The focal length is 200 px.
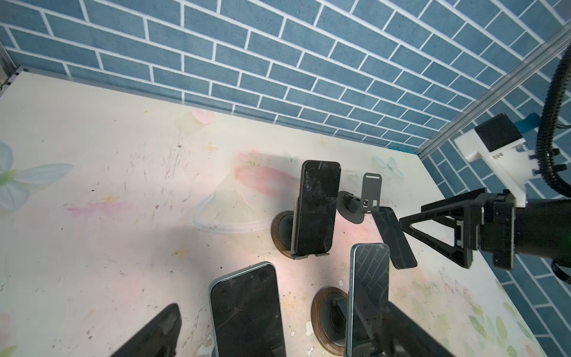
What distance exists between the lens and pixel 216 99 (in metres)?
0.52

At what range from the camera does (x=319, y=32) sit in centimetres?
43.4

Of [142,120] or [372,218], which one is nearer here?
[142,120]

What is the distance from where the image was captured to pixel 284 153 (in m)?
0.52

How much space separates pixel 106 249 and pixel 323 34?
547 mm

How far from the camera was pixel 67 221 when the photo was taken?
0.923ft

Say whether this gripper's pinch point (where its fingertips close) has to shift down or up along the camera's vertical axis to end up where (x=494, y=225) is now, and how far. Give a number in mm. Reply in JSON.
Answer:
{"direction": "up", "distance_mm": 25}

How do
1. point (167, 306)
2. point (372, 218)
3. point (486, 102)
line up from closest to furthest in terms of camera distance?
point (167, 306) → point (372, 218) → point (486, 102)

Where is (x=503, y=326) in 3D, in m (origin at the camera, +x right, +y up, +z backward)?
(0.551, -0.296, -0.486)

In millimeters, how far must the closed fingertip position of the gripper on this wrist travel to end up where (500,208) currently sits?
238

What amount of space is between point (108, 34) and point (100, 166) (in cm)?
24.8

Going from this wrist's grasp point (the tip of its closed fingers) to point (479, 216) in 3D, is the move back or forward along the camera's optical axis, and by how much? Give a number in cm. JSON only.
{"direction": "forward", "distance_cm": 9.7}

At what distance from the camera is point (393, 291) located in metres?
0.42

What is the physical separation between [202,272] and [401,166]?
2.326 ft

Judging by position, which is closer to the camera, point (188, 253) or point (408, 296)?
point (188, 253)

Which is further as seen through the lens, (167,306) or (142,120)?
(142,120)

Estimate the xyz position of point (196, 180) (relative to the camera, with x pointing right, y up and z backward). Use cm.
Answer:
(-15.7, 2.6, -38.5)

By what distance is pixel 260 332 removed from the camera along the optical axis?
0.21 m

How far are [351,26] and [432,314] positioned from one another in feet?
1.98

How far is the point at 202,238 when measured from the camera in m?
0.33

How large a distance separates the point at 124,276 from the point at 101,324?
0.05m

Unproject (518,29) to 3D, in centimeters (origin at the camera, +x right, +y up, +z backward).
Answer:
(59.3, 38.5, -49.9)

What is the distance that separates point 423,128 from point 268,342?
0.85 metres

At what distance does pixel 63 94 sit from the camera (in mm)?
380

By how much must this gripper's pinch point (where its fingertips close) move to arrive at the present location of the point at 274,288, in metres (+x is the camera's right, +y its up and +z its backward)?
(-0.003, -0.042, -0.121)

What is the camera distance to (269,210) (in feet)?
1.35

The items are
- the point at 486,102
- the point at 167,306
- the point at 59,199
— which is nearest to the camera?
the point at 167,306
